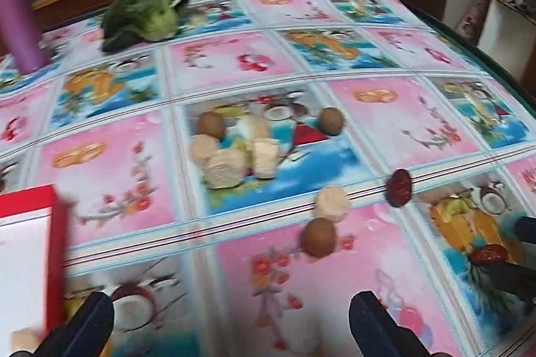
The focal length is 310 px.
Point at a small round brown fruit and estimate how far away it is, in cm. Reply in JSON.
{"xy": [319, 236], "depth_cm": 17.1}
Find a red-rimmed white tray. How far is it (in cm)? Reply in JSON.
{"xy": [3, 241], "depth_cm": 19.5}
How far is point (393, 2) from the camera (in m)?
0.455
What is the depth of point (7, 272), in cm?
18.0
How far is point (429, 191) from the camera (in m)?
0.205
